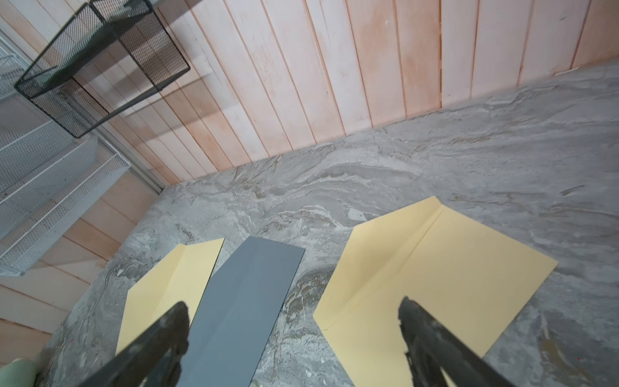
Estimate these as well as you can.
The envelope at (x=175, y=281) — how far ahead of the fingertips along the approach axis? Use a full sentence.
Along the tool axis, the envelope at (x=175, y=281) sits beyond the tool tip by 251 mm.
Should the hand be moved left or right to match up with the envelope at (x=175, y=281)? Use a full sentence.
In the photo, the envelope at (x=175, y=281) is found to the left of the gripper.
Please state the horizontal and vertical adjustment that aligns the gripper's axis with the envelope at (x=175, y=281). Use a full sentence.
To line the gripper up with the envelope at (x=175, y=281) in its own frame, it should move 250 mm left and 261 mm down.
